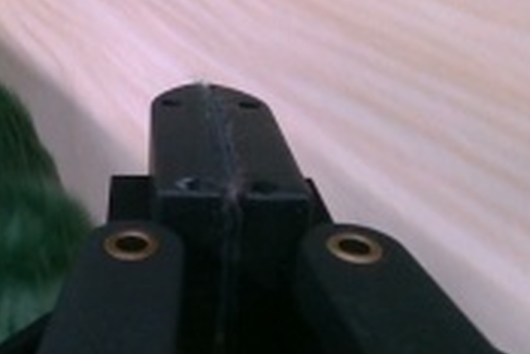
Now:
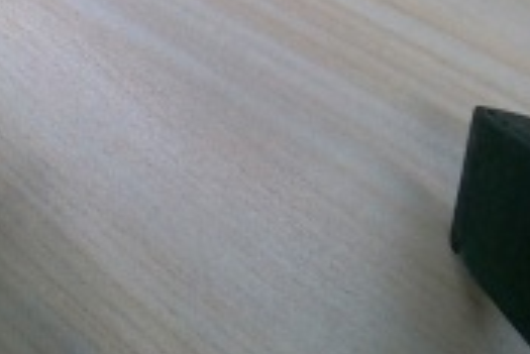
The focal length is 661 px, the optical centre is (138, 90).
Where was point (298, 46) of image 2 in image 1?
out of view
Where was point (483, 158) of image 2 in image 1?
on the gripper
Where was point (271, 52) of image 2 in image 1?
out of view
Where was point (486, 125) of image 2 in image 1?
on the gripper
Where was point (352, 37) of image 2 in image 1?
out of view
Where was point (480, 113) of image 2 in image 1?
on the gripper
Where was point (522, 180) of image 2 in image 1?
on the gripper
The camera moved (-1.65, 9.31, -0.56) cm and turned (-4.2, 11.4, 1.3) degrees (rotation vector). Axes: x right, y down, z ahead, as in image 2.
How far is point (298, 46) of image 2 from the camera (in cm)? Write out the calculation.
Same point in image 1: out of view, so can't triangulate
Depth by eye ≈ 12.0 cm
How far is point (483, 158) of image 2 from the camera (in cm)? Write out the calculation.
Same point in image 1: it moves with the camera, so can't triangulate
Depth by eye ≈ 8.2 cm
